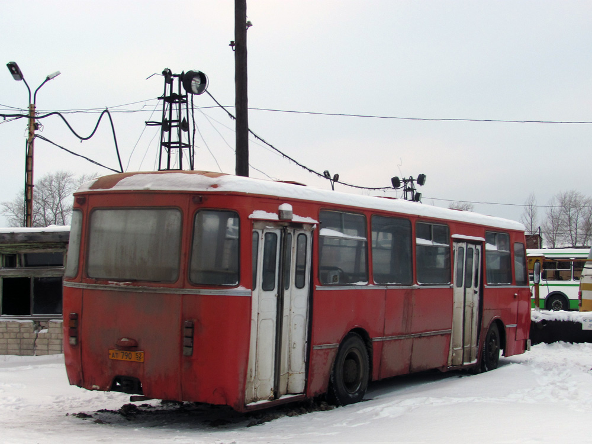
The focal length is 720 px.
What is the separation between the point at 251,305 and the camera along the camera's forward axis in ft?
25.6

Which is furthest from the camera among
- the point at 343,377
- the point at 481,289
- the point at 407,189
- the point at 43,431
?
the point at 407,189

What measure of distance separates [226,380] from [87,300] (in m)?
1.89

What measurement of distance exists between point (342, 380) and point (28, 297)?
8.30 m

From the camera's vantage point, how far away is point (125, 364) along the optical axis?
7840 mm

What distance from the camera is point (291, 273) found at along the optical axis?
846 centimetres

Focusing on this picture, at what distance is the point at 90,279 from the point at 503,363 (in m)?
9.66

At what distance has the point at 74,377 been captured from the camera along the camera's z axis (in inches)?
322

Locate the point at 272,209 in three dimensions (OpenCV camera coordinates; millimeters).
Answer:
(-274, -138, 8188)

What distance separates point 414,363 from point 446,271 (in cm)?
172

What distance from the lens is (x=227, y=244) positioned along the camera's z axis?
7.71 metres

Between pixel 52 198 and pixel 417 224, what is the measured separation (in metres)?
74.4

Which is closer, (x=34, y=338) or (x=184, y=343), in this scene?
(x=184, y=343)

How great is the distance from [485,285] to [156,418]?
697 centimetres

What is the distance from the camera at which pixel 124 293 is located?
785cm

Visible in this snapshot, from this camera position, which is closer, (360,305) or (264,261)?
(264,261)

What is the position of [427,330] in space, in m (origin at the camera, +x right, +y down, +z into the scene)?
(2.09, 1.71, 11.38)

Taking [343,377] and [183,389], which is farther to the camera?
[343,377]

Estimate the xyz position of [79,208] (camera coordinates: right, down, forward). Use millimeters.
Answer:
(-2540, -156, 8398)

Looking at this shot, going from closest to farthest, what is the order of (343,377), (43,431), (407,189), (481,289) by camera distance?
(43,431), (343,377), (481,289), (407,189)

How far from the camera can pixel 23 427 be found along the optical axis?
24.8ft

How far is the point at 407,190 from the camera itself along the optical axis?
37750mm

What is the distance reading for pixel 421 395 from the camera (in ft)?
31.1
